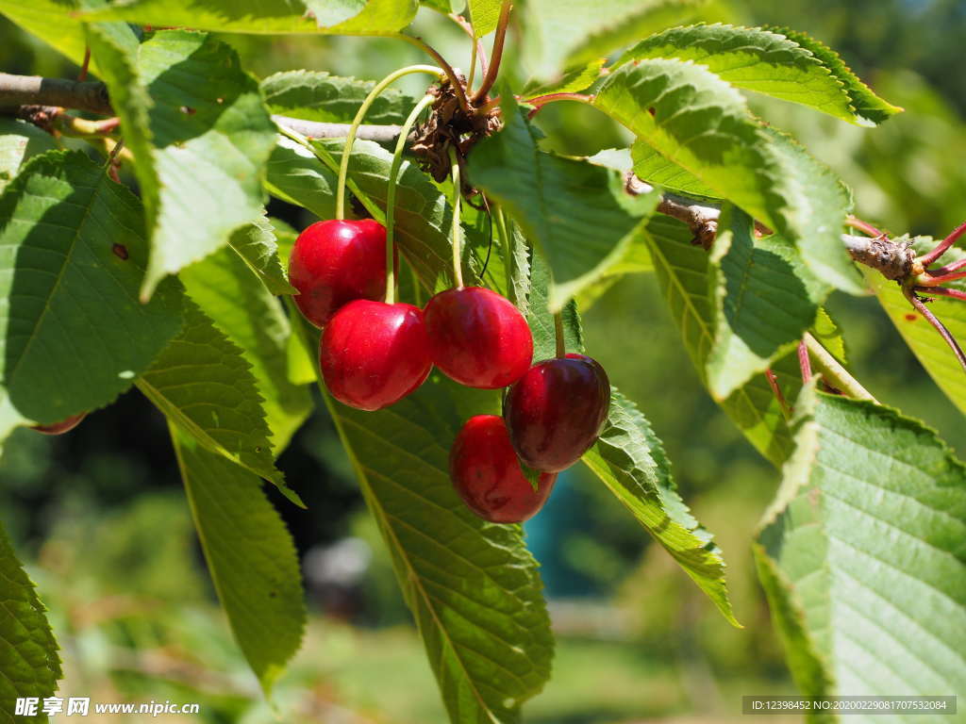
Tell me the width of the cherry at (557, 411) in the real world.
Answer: 0.9 in.
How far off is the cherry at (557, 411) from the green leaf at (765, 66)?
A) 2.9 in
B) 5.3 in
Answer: A) 2.9 in
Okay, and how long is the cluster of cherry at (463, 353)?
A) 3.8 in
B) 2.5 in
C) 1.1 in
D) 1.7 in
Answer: B) 2.5 in
